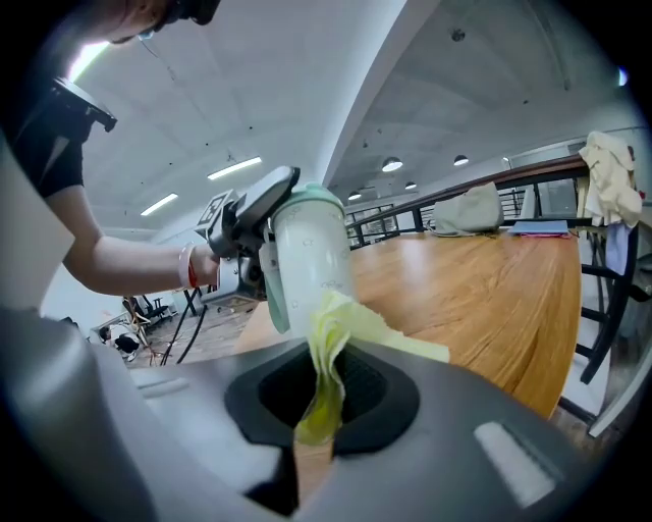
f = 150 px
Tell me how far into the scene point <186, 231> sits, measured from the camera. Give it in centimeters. 356 cm.
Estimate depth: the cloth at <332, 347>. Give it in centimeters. 9 cm.
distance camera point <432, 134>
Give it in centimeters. 341 cm.
